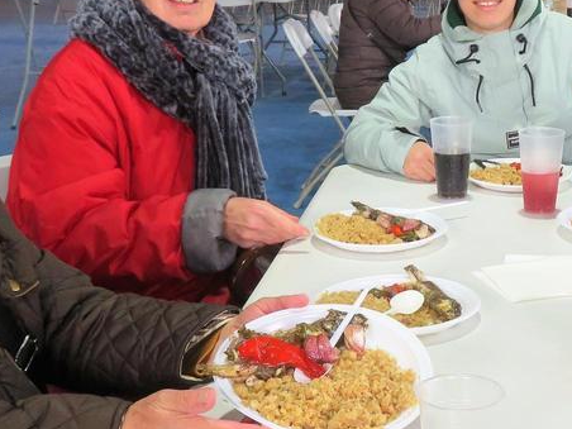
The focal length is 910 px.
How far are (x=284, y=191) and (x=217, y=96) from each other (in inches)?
112

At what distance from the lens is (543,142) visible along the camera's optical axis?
1.92 m

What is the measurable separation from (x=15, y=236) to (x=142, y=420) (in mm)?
662

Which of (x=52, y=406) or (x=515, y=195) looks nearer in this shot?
(x=52, y=406)

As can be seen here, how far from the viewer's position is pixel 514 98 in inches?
105

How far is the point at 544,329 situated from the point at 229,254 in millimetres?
871

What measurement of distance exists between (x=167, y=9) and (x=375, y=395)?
155 cm

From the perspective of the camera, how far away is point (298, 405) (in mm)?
1121

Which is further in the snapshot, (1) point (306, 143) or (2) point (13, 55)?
(2) point (13, 55)

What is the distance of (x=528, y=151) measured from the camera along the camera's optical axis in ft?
6.44

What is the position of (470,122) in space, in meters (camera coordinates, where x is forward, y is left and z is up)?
(2.01, -0.41, 0.21)

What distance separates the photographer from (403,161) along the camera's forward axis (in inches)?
93.5

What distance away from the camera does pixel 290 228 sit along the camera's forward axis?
191 centimetres

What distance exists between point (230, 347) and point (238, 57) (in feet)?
4.73

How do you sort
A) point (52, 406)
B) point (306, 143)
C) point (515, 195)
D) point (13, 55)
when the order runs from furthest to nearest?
point (13, 55) > point (306, 143) > point (515, 195) > point (52, 406)

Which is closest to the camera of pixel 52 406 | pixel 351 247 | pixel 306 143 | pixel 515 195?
pixel 52 406

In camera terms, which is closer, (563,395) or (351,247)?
(563,395)

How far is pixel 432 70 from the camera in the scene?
2.71 metres

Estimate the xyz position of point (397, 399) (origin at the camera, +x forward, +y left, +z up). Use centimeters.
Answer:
(115, -14, -24)

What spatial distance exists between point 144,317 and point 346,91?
346 cm

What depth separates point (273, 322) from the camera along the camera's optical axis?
1362 millimetres

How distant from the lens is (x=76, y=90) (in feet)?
7.22

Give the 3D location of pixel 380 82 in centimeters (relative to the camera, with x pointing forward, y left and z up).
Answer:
(497, -51, 72)
